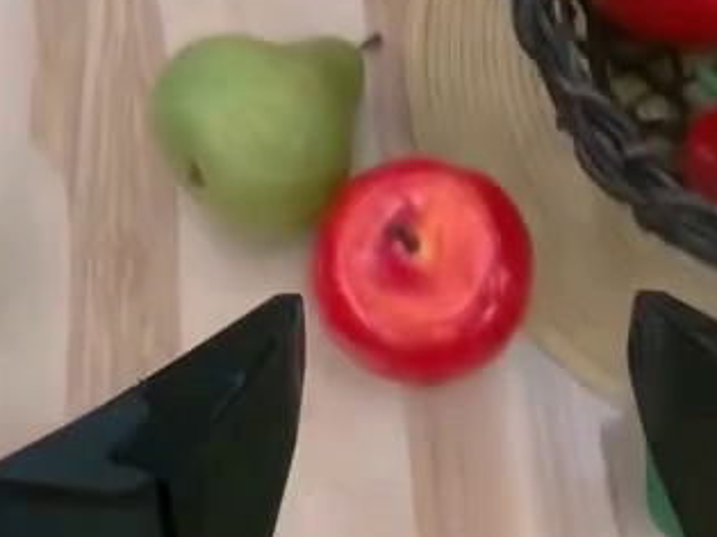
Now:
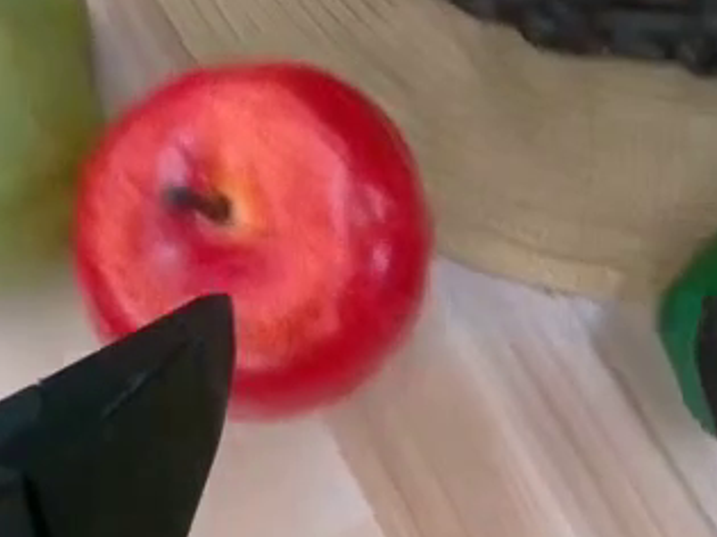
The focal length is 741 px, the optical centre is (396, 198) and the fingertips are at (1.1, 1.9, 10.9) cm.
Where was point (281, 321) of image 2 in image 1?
[421, 320]
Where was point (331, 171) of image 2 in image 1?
[484, 250]
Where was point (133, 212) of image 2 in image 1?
[366, 225]
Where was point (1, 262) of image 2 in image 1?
[261, 222]
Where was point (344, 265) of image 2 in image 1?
[469, 305]
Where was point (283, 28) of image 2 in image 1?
[480, 142]
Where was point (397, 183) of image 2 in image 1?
[518, 272]
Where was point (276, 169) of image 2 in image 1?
[454, 236]
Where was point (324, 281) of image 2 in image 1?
[453, 309]
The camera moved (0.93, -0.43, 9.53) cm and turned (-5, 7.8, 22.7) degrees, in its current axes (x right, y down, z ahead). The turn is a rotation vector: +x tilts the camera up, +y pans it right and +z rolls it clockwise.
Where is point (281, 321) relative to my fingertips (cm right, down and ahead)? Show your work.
In image 1: (421, 320)
Lens distortion: small
With the camera's turn undone = (421, 320) rotated by (5, -7.8, -22.7) degrees = (355, 257)
Disparity in x = 355 - 281 = 74 px
Pixels from centre = 355 - 396 = -41 px
Depth = (focal length * move right - pixels from centre * move ahead) / disparity = (741 * 0.93 - (-41) * 9.53) / 74 = (689.13 - (-390.73)) / 74 = 1079.86 / 74 = 14.6 cm
Right of the camera = (x - centre x) * depth / focal length = (281 - 396) * 14.6 / 741 = -2.3 cm
Down from the camera = (y - centre y) * depth / focal length = (321 - 198) * 14.6 / 741 = 2.4 cm
From the fingertips = (right, down, depth) - fingertips = (-2.3, 2.4, 14.6) - (1.1, 1.9, 10.9) = (-3.4, 0.5, 3.7) cm
Between the fingers? no
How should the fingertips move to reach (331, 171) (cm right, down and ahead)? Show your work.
In image 1: (484, 250)
Lens distortion: small
With the camera's turn undone = (484, 250) rotated by (5, -7.8, -22.7) degrees = (386, 169)
Disparity in x = 386 - 331 = 55 px
Pixels from centre = 386 - 396 = -10 px
Depth = (focal length * move right - pixels from centre * move ahead) / disparity = (741 * 0.93 - (-10) * 9.53) / 55 = (689.13 - (-95.3)) / 55 = 784.43 / 55 = 14.3 cm
Right of the camera = (x - centre x) * depth / focal length = (331 - 396) * 14.3 / 741 = -1.3 cm
Down from the camera = (y - centre y) * depth / focal length = (171 - 198) * 14.3 / 741 = -0.5 cm
From the fingertips = (right, down, depth) - fingertips = (-1.3, -0.5, 14.3) - (1.1, 1.9, 10.9) = (-2.4, -2.4, 3.4) cm
Between the fingers? no
